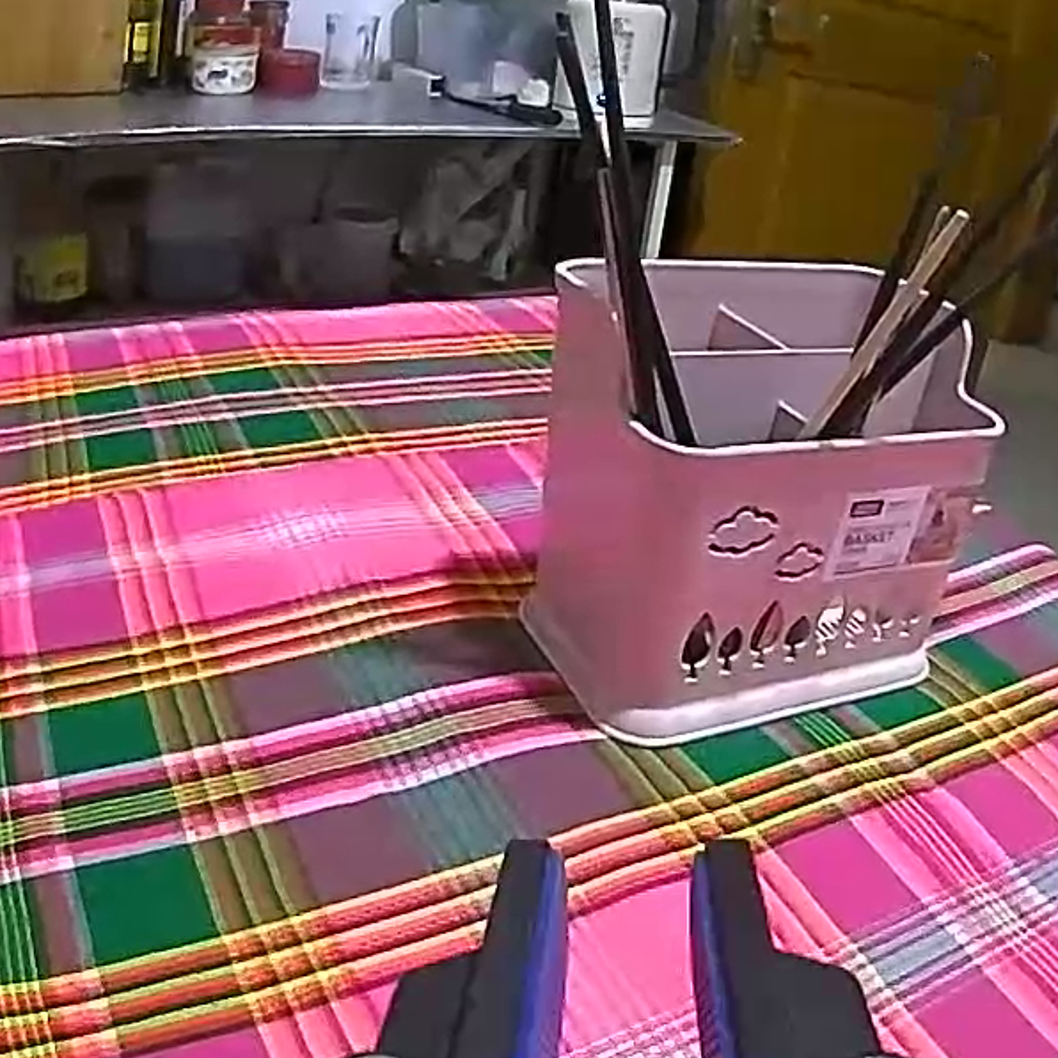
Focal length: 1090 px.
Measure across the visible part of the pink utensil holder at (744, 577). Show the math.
True size: about 15.5 cm
Opposite edges: (545, 484), (964, 526)
Apparent size = sqrt((964 - 545)^2 + (526 - 484)^2) = 421 px
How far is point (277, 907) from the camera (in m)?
0.286
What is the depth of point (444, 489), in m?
0.501
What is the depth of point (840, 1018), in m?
0.088
